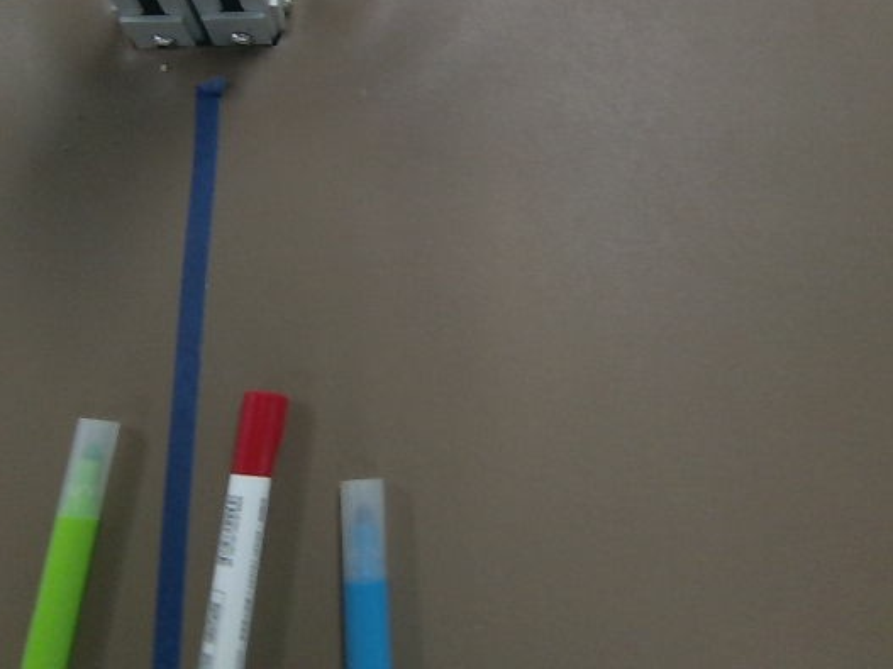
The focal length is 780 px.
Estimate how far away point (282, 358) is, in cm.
31.1
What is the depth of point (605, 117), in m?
0.334
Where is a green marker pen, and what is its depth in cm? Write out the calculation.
Pixel: (65, 571)
Endpoints: (49, 540), (92, 550)
Span in the image = √((92 - 49)² + (550 - 540)²) = 44 px
Actual span ≈ 1.6 cm
Depth = focal length · actual span / span in the image = 780 · 1.6 / 44 = 28.4 cm
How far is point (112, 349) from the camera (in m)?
0.314
